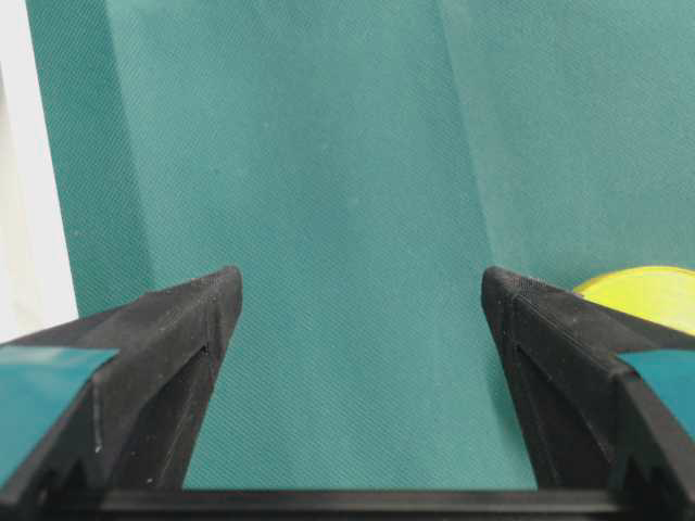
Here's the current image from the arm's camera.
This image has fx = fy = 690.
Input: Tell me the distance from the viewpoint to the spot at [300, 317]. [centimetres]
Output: 24.2 cm
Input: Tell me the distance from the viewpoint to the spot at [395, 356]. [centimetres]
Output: 23.8 cm
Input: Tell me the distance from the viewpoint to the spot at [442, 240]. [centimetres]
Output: 24.1 cm
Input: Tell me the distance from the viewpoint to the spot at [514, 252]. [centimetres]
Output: 23.9 cm
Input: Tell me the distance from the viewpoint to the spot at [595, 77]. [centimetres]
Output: 24.2 cm
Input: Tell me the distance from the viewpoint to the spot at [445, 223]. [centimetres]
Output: 24.1 cm
